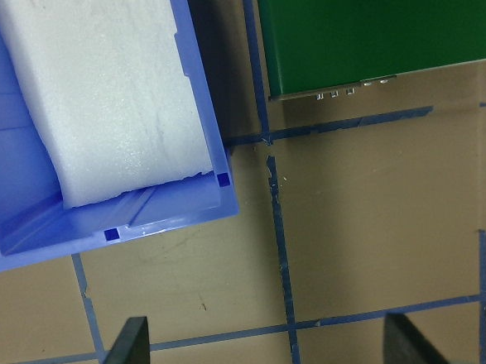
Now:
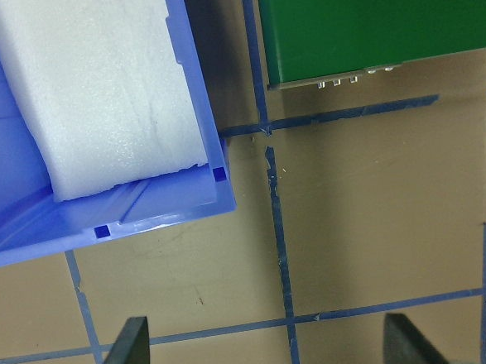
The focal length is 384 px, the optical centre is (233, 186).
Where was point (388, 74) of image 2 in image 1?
[383, 86]
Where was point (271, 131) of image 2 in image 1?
[272, 141]
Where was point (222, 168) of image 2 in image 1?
[226, 174]
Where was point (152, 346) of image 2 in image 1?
[155, 351]
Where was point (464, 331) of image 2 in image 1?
[463, 337]
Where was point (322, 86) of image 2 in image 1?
[320, 97]
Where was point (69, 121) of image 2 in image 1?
[80, 131]
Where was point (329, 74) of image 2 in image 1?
[327, 86]
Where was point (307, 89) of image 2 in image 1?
[306, 101]
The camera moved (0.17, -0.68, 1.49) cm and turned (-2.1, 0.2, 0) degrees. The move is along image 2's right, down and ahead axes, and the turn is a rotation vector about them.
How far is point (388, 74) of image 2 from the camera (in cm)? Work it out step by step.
In image 1: (383, 86)
Lens distortion: small
With the camera's turn undone = (383, 86) rotated by (2.1, -0.2, 0) degrees = (383, 71)
Disparity in x = 383 - 388 = -5 px, too small to triangulate
Depth ≈ 38.9 cm
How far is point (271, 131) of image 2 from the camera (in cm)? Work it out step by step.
In image 1: (272, 141)
Lens distortion: small
With the camera's turn undone = (272, 141) rotated by (2.1, -0.2, 0) degrees = (271, 127)
Disparity in y = 127 - 131 = -4 px, too small to triangulate
Depth ≈ 40.1 cm
